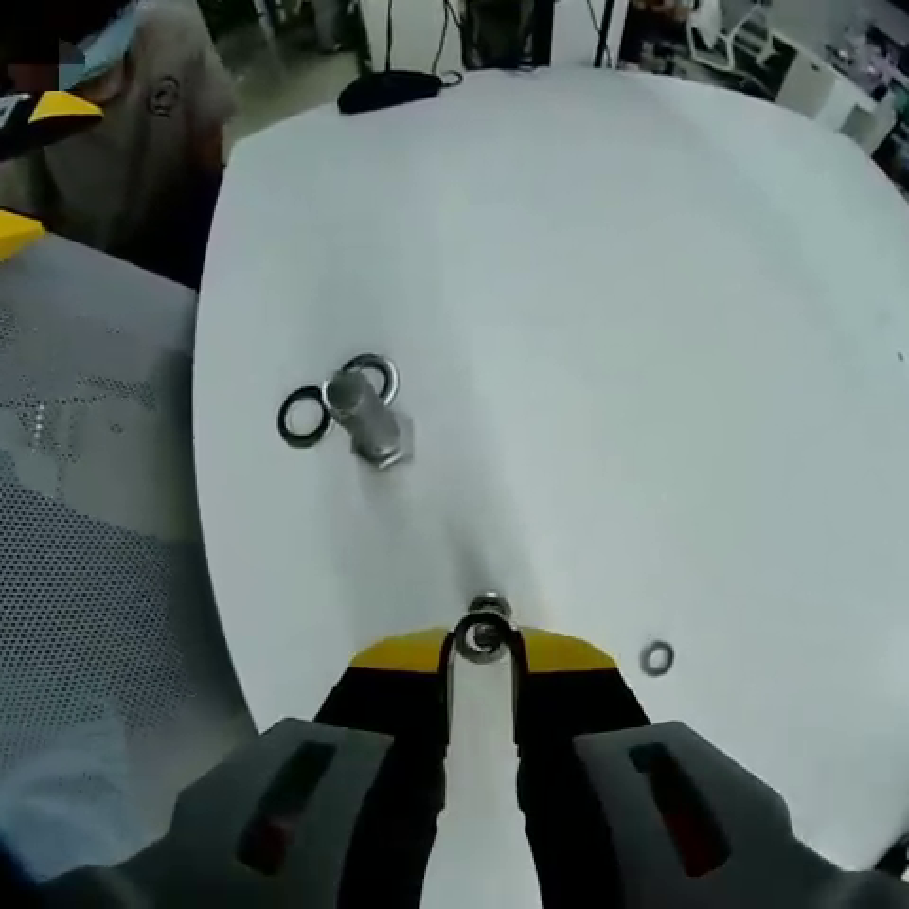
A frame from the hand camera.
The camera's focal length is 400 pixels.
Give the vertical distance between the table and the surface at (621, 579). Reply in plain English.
Its height is 0.0 centimeters.
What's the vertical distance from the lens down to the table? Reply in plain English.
The camera is at 19.7 centimeters.
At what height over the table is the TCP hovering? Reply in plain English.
The tips are 5.9 centimeters up.
